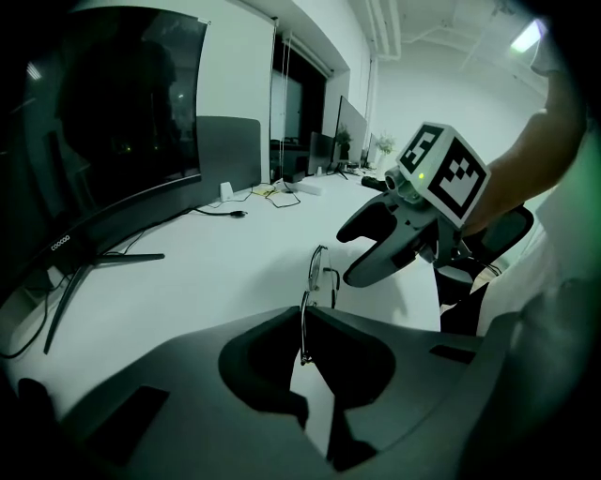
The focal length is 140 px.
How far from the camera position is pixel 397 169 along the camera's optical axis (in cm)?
14.2

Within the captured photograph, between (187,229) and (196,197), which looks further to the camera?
(196,197)

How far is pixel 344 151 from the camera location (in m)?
0.822

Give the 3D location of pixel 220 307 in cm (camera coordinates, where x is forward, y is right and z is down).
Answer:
(15.9, -10.5, 8.8)

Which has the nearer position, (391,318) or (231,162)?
(391,318)

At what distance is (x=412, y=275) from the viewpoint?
0.223 m

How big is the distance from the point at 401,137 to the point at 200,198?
2.918m

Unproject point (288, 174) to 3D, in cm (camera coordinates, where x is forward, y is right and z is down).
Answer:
(51.4, -4.7, -24.8)

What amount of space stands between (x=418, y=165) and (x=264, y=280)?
0.233m

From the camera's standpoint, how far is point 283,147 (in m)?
0.966

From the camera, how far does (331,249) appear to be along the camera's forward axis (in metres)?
0.271

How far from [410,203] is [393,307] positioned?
146 mm

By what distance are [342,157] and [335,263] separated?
0.867m

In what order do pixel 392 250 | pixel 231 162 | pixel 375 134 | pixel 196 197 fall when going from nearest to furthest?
pixel 392 250 < pixel 196 197 < pixel 231 162 < pixel 375 134

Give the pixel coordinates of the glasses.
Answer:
[315, 273]

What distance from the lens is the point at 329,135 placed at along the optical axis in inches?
49.47

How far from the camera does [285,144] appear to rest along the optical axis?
3.290ft

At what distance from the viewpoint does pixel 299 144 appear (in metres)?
1.170
